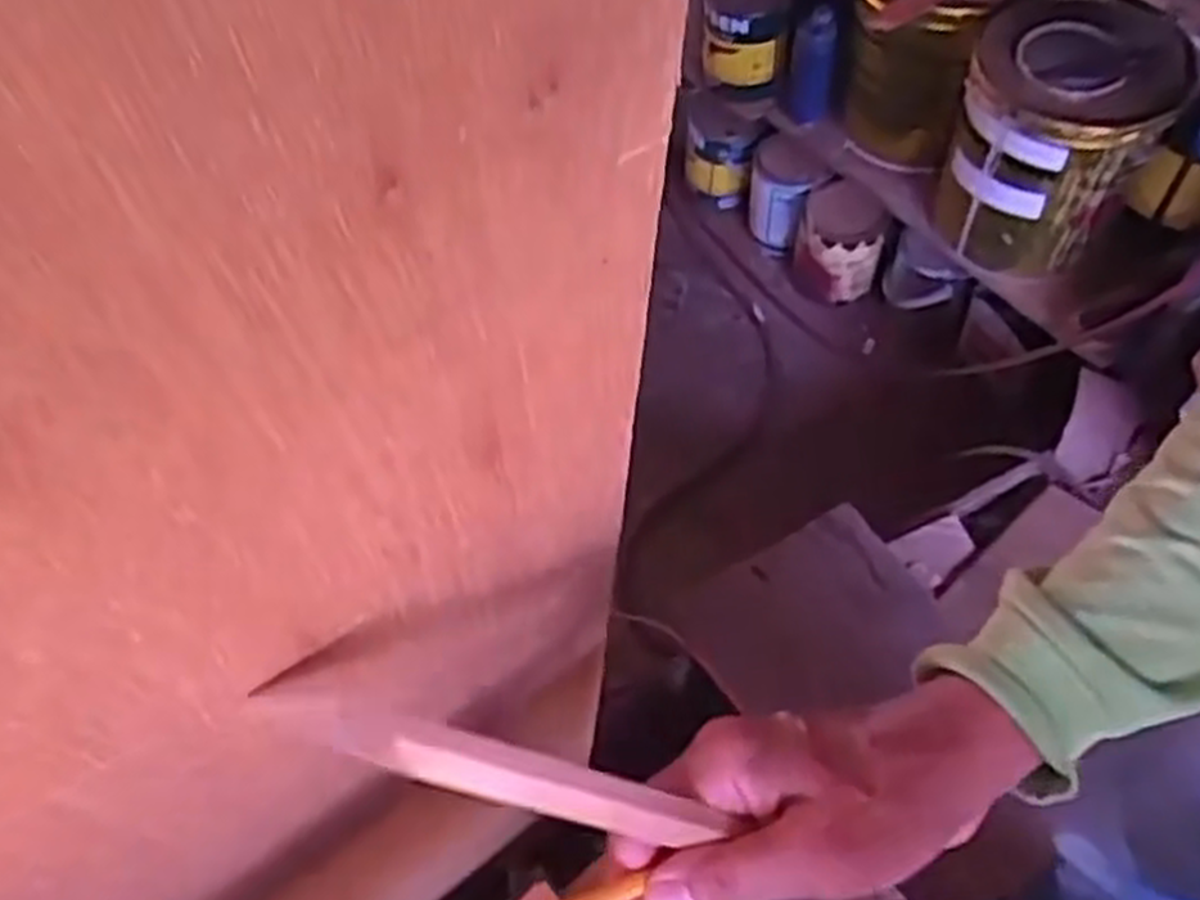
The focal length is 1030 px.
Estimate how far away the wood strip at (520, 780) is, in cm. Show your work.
Opposite edges: (250, 702), (728, 837)
True span ≈ 16.4 cm
Apparent span = sqrt((728 - 250)^2 + (837 - 702)^2) = 497 px
Distance from the camera = focal length * true span / apparent span = 1030 * 16.4 / 497 = 34.0 cm
